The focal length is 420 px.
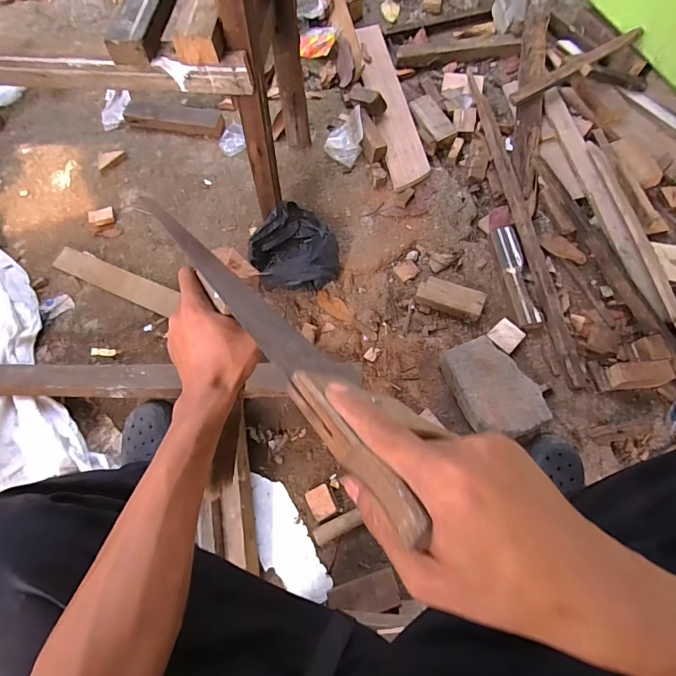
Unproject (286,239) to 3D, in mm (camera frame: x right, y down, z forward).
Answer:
(-121, -232, 982)

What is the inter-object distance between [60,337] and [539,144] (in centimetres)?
121.5

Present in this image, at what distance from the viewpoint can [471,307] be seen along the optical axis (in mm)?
879

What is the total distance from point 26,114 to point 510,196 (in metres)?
1.364

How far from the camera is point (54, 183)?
1.093 meters

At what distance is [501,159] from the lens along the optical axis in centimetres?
101.7

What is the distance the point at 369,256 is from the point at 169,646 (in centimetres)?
82.6

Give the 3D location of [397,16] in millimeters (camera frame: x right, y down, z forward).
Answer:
(187, -1010, 1306)

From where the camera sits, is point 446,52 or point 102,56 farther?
point 446,52

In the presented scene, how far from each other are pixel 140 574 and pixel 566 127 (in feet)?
4.064

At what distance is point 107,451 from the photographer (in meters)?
0.825

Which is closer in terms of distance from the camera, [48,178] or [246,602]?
[246,602]

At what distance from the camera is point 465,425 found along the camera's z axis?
2.699 feet

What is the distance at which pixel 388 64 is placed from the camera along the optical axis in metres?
1.191

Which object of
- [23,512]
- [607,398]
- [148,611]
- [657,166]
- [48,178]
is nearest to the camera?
[148,611]

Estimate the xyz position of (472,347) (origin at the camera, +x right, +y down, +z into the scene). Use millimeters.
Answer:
(260, 19, 804)

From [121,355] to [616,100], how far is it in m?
1.329

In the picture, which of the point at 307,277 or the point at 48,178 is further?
the point at 48,178

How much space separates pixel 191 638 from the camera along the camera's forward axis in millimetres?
351

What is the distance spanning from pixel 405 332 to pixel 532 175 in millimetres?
507

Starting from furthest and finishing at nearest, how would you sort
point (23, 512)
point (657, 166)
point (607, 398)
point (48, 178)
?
point (48, 178), point (657, 166), point (607, 398), point (23, 512)

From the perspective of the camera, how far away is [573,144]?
3.327 feet

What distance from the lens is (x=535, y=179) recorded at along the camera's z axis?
3.295 ft
